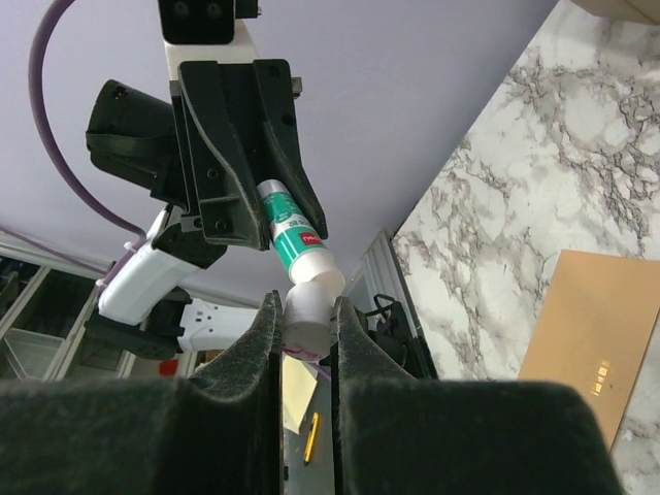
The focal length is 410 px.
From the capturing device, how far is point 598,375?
1.165 ft

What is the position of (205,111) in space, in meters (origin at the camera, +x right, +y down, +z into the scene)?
(-0.067, -0.073, 0.212)

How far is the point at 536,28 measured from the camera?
623 mm

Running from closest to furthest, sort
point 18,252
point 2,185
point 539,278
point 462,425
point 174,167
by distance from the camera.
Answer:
point 462,425, point 174,167, point 539,278, point 2,185, point 18,252

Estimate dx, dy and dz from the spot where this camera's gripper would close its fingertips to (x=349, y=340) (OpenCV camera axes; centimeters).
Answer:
(1.0, 0.2, -5.1)

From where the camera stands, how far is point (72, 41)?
0.568 m

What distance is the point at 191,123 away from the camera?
226 millimetres

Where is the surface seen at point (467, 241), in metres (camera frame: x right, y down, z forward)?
(0.194, -0.012, 0.583)

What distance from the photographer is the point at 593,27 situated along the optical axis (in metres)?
0.487

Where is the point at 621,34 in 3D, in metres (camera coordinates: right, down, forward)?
(0.322, -0.241, 0.446)

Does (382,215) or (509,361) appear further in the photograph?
(382,215)

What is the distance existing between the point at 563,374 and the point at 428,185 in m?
0.467

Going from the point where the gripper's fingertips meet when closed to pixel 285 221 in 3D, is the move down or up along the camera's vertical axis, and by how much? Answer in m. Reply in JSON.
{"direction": "up", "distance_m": 0.032}

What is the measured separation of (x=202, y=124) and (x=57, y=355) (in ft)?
7.839

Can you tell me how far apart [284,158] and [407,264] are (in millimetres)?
539

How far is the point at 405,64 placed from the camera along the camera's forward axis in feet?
2.103

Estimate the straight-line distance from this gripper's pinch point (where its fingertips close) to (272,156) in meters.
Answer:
0.096

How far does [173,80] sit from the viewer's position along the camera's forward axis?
22.7cm

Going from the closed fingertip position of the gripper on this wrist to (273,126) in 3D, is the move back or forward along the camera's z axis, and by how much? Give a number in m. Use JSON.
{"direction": "forward", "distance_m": 0.068}

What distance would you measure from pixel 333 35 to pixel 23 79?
471mm

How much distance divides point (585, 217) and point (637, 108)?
11.7cm

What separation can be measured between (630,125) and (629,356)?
23.1cm

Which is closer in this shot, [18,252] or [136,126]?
[136,126]

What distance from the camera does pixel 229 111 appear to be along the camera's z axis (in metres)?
0.218

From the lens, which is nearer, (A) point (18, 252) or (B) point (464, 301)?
(B) point (464, 301)

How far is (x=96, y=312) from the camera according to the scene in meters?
0.485

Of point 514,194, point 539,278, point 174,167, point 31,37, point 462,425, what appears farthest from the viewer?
point 31,37
